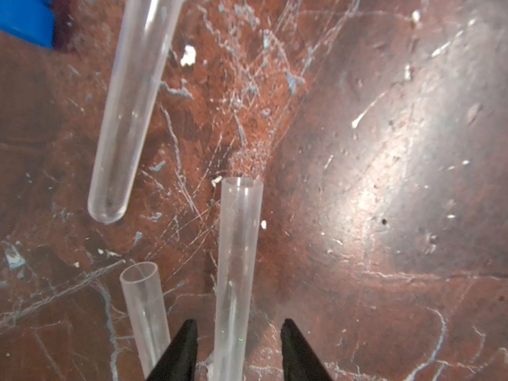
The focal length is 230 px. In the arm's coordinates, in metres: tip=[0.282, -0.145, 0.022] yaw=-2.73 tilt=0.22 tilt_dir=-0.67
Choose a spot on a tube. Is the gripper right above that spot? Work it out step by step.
Tube: at (149, 23)
Spot straight below the gripper: (242, 308)
Error right in the image ≈ -0.031 m
Error up in the image ≈ 0.107 m
Image right, in the arm's axes = (cos(yaw), sin(yaw)) = (cos(-2.73), sin(-2.73)) = (-0.916, -0.400)
Image up, in the arm's axes = (-sin(yaw), cos(yaw)) = (0.400, -0.916)
Move = error right · image right + error up · image up = -0.031 · (-0.916, -0.400) + 0.107 · (0.400, -0.916) = (0.071, -0.086) m
New position = tip + move = (0.282, -0.145) + (0.071, -0.086) = (0.353, -0.231) m
Distance to move = √(0.071² + (-0.086)²) = 0.112 m
Lined up (within 0.02 m)? 0.112 ≥ 0.02, so no
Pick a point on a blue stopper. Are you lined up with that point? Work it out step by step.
Blue stopper: at (22, 17)
Spot straight below the gripper: (242, 308)
Error right in the image ≈ -0.065 m
Error up in the image ≈ 0.106 m
Image right, in the arm's axes = (cos(yaw), sin(yaw)) = (cos(-2.73), sin(-2.73)) = (-0.916, -0.400)
Image up, in the arm's axes = (-sin(yaw), cos(yaw)) = (0.400, -0.916)
Move = error right · image right + error up · image up = -0.065 · (-0.916, -0.400) + 0.106 · (0.400, -0.916) = (0.102, -0.071) m
New position = tip + move = (0.282, -0.145) + (0.102, -0.071) = (0.384, -0.216) m
Distance to move = √(0.102² + (-0.071)²) = 0.124 m
Lined up (within 0.02 m)? 0.124 ≥ 0.02, so no
